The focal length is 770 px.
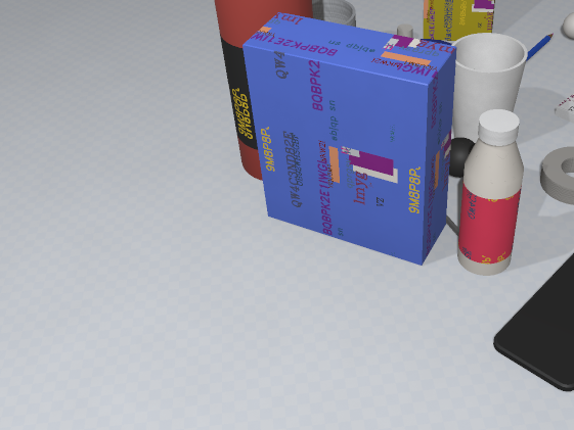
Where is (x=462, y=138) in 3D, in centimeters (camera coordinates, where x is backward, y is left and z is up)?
(-75.3, -17.2, 7.5)

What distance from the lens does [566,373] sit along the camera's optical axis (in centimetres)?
57.9

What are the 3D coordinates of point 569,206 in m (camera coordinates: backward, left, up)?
(-0.723, -0.266, 0.008)

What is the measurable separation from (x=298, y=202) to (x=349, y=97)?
0.144m

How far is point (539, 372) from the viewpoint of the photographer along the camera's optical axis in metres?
0.583

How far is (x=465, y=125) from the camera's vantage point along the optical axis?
76.9 cm

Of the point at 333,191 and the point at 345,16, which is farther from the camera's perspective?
the point at 345,16

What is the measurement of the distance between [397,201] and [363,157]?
48 mm

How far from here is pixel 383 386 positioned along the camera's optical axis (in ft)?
1.954

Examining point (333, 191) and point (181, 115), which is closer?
point (333, 191)

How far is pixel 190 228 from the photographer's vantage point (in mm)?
751

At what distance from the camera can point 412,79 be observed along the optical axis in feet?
1.851

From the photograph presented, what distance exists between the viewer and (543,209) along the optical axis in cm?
72.3

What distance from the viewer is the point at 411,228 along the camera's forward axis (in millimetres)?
660

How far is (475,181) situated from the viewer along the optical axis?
1.993ft

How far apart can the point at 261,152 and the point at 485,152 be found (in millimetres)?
205

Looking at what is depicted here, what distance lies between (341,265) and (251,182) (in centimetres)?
15.3

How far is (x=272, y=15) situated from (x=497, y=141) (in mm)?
223

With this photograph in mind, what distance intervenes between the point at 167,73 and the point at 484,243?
496mm

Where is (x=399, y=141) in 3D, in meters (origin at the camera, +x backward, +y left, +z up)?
(-0.605, -0.089, 0.058)
